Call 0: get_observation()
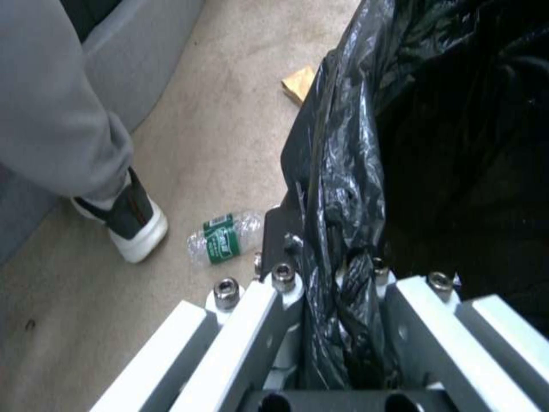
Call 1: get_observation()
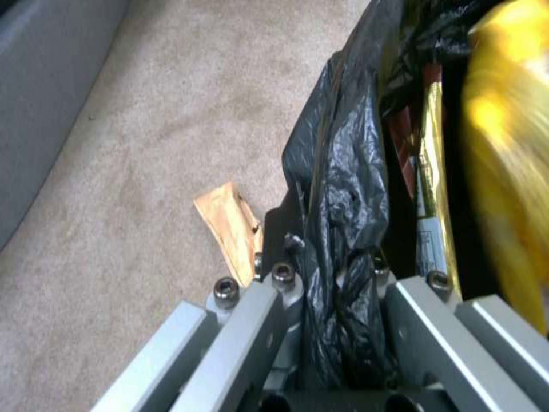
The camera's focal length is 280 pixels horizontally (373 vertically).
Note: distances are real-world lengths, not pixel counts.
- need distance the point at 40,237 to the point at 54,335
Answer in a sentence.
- The estimated distance from the point at 54,335 to the point at 40,237 is 15.8 centimeters.
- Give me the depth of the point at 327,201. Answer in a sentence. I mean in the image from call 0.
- The distance from the camera to the point at 327,201 is 10.5 centimeters.
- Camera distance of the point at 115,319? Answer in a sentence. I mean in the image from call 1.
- Along the camera's viewing axis, the point at 115,319 is 42.5 centimeters out.
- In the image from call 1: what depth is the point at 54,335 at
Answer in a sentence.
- The camera sees the point at 54,335 at a depth of 42.1 centimeters.
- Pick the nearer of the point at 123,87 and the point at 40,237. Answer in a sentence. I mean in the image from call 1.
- Of the point at 123,87 and the point at 40,237, the shallower in depth is the point at 40,237.
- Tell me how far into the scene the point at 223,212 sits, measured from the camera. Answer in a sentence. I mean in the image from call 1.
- From the look of it, the point at 223,212 is 43.0 centimeters from the camera.
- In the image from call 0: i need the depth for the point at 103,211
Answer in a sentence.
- The z-distance from the camera to the point at 103,211 is 47.5 centimeters.
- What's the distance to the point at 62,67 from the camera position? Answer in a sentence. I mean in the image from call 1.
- From the look of it, the point at 62,67 is 56.9 centimeters from the camera.
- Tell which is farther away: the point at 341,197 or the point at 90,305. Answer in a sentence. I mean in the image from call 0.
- Between the point at 341,197 and the point at 90,305, the one lying at greater depth is the point at 90,305.
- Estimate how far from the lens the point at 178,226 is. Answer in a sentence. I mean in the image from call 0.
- The point at 178,226 has a depth from the camera of 56.4 centimeters.
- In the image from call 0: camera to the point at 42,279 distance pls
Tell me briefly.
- The point at 42,279 sits 54.5 centimeters from the camera.
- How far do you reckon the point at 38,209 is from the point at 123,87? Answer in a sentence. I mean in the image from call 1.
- A straight line from the point at 38,209 to the point at 123,87 would be 27.8 centimeters long.
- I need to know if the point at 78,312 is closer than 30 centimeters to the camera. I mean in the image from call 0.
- Nope.
